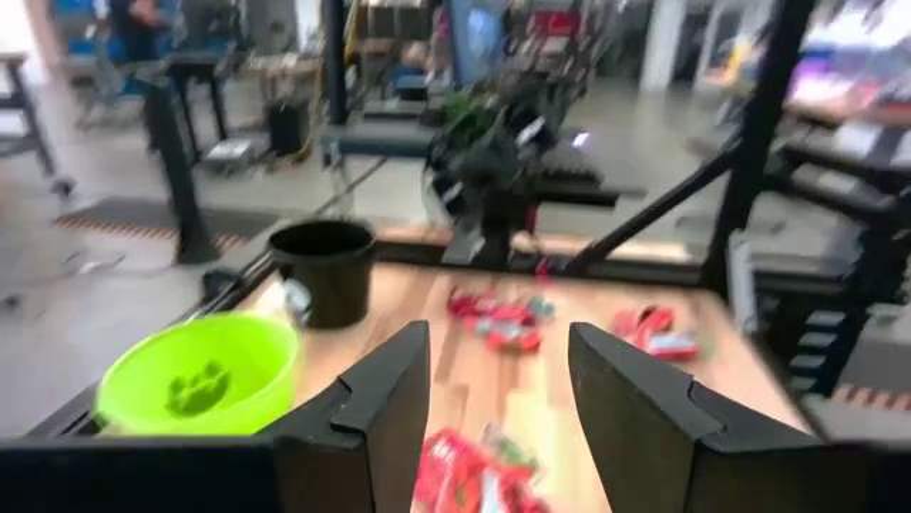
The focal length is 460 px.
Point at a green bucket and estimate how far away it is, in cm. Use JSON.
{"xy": [201, 382], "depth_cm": 45.2}
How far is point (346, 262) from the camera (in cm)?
57.4
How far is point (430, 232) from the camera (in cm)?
90.8
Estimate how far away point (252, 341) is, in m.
0.46
